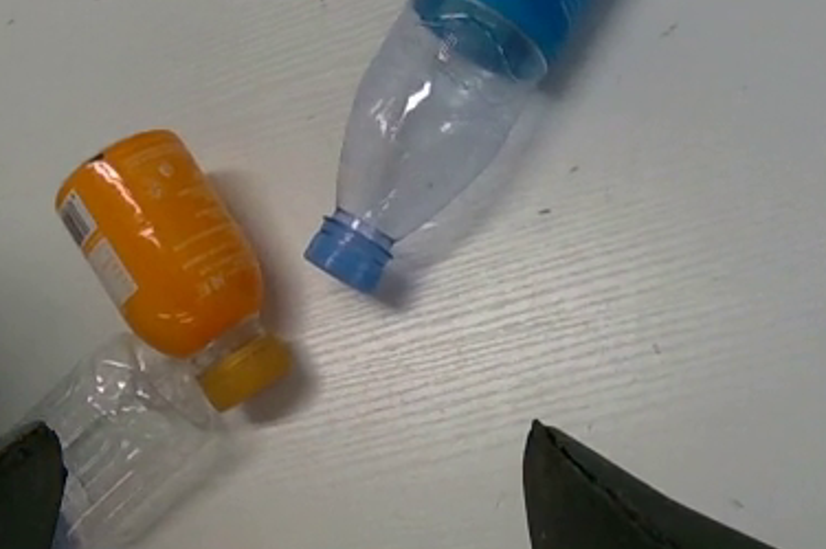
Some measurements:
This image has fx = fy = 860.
(1) how much distance between gripper fingers and the orange bottle near (143,214)
Solution: 22.2 cm
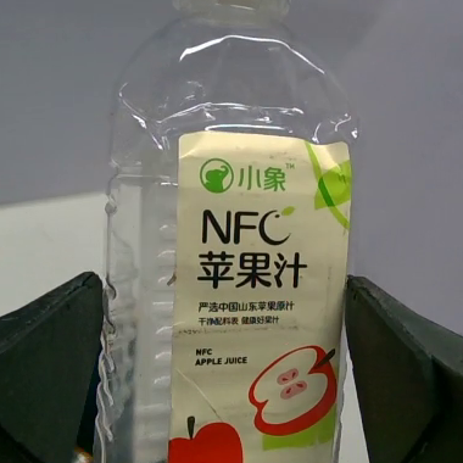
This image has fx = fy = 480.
(2) how much distance between gripper fingers and the bottle
Solution: 5.0 cm
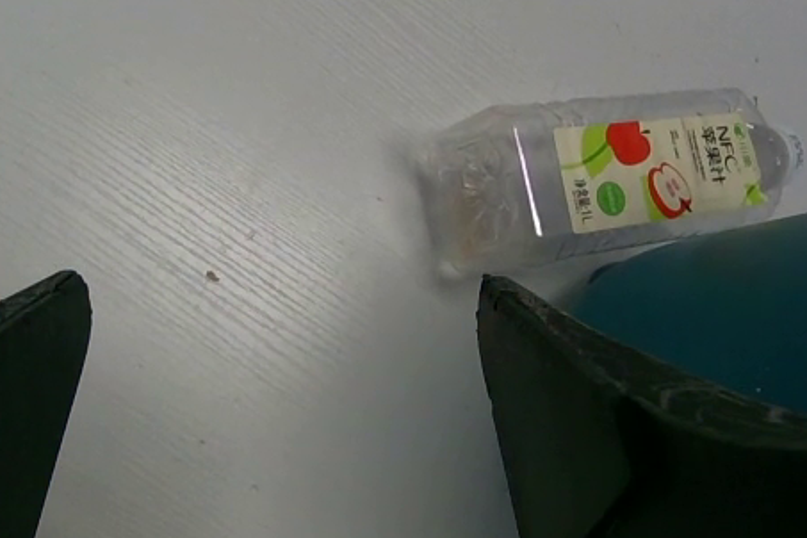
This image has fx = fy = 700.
(3) how much distance between gripper fingers and the white-green label
Solution: 25.0 cm
